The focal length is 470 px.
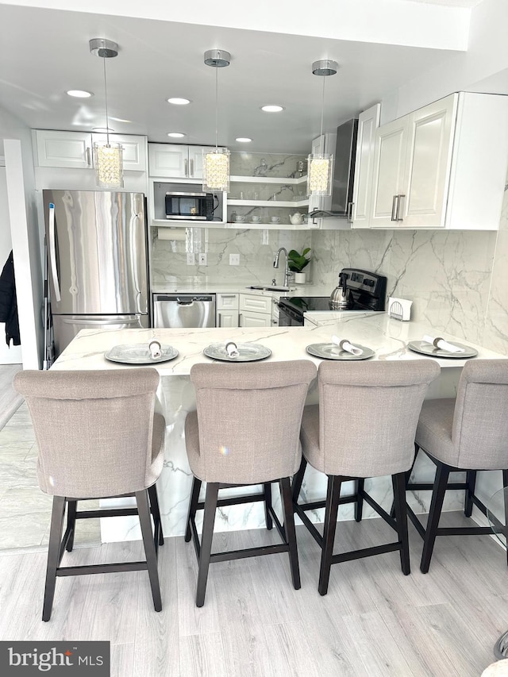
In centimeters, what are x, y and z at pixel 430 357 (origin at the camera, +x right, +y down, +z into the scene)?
(82, 9, 219)

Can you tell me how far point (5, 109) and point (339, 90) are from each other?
8.05 feet

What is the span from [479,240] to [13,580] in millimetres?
2822

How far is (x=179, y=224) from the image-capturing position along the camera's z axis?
4.73m

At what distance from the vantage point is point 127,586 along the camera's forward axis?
202 centimetres

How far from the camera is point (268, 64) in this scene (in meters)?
2.44

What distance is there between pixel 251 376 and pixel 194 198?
11.4 feet

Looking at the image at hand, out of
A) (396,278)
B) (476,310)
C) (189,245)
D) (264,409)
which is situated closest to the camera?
(264,409)

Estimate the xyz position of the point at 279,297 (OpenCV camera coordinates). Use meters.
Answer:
(0.25, -0.40, 4.51)

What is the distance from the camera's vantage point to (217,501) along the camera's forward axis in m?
1.88

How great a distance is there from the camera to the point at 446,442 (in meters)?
1.99

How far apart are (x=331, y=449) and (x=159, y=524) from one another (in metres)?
0.90

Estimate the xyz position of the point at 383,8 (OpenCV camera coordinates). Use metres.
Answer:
(0.59, -1.51, 2.14)

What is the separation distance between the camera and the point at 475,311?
2.60m

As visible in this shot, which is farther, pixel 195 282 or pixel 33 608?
pixel 195 282

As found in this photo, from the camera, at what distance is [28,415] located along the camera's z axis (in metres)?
3.77

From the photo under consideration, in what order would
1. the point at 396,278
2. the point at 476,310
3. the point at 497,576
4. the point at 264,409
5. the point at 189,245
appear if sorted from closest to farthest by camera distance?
1. the point at 264,409
2. the point at 497,576
3. the point at 476,310
4. the point at 396,278
5. the point at 189,245

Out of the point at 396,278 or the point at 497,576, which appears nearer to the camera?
the point at 497,576

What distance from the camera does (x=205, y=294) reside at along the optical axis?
475 centimetres

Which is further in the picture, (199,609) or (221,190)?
(221,190)

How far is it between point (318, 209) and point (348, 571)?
2812mm

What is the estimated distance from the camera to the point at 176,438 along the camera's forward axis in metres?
2.23

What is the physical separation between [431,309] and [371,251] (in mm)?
1022
